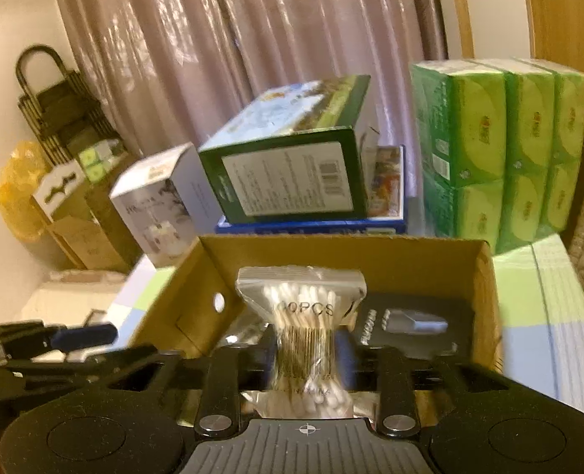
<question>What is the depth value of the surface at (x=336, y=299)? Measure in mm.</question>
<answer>142 mm</answer>
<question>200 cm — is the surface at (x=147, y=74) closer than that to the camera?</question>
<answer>yes</answer>
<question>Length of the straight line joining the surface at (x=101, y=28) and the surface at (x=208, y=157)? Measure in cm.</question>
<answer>163.3 cm</answer>
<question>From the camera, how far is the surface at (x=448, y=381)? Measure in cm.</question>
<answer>6.7 cm</answer>
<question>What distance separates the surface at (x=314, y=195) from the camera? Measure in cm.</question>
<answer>38.1 cm</answer>
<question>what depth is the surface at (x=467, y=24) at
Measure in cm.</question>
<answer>56.4 cm</answer>
